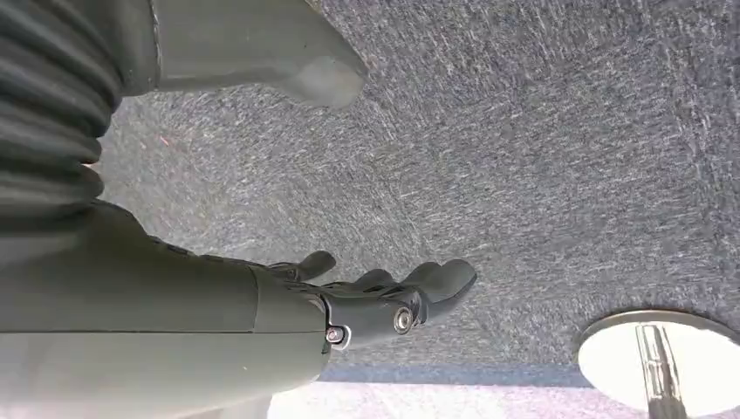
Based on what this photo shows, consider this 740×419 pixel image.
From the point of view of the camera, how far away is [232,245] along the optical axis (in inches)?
47.80

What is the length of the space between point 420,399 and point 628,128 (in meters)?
1.107

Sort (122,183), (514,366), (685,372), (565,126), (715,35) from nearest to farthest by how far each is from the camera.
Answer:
(715,35) → (565,126) → (685,372) → (514,366) → (122,183)

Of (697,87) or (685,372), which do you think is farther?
(685,372)

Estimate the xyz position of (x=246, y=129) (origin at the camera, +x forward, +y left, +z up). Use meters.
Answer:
(0.892, 0.294, 0.195)

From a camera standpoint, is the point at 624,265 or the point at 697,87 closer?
the point at 697,87

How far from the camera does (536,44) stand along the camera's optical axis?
567mm

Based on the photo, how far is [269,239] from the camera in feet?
3.668

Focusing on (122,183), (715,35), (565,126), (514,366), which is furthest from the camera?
(122,183)

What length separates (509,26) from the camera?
567 millimetres

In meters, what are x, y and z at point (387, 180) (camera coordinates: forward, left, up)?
(0.824, -0.035, 0.069)

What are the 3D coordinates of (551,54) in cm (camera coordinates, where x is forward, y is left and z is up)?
(56.8, -27.4, 23.9)

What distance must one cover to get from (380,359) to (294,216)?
599mm

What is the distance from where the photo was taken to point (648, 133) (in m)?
0.582

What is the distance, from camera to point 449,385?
120.4cm

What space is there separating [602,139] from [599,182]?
3.27 inches

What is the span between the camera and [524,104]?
0.625 metres

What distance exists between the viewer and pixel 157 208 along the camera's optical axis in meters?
1.259

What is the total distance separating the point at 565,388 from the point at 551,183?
0.639m

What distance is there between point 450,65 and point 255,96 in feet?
1.415

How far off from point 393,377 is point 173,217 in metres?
0.926

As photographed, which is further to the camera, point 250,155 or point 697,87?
point 250,155

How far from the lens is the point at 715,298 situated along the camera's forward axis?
700mm
